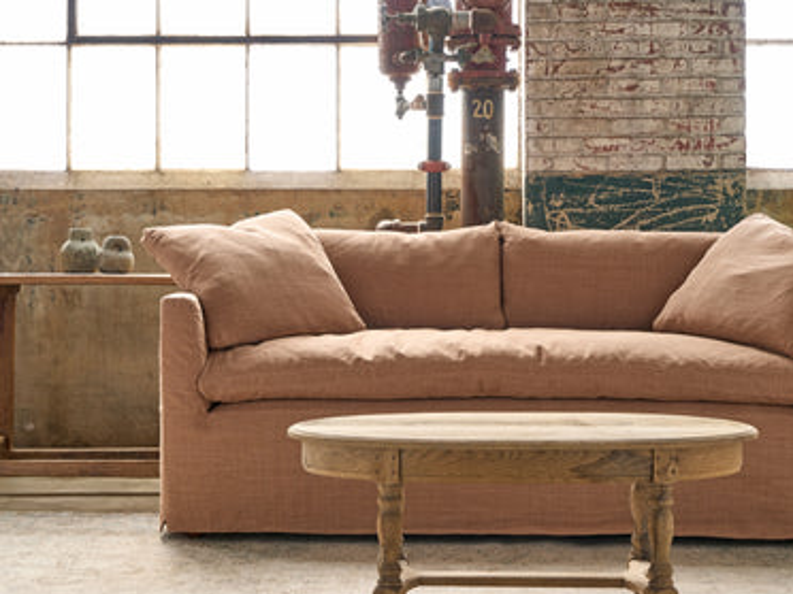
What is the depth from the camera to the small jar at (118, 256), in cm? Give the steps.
Edge pixels: (116, 234), (116, 273)
Actual span across the view ~ 14.3 cm
Span in the image = 273 - 234 = 39 px
Focal length ~ 1120 px
Distance = focal length * actual span / span in the image = 1120 * 14.3 / 39 = 410.7 cm
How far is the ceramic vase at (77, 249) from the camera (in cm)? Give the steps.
Edge pixels: (79, 227), (79, 272)
Actual span across the view ~ 16.7 cm
Span in the image = 272 - 227 = 45 px
Distance = focal length * actual span / span in the image = 1120 * 16.7 / 45 = 415.6 cm
